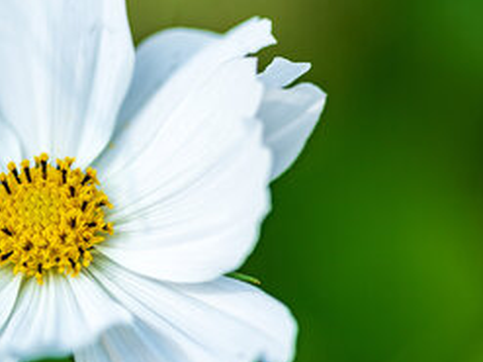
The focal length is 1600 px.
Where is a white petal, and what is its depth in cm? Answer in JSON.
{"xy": [190, 173], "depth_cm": 19.0}
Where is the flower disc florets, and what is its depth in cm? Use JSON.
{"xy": [42, 218], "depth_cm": 20.0}
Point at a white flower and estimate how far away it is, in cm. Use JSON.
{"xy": [47, 210], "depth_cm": 19.9}
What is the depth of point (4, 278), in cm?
19.9
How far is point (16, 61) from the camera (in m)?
0.208
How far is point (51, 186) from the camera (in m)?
0.205
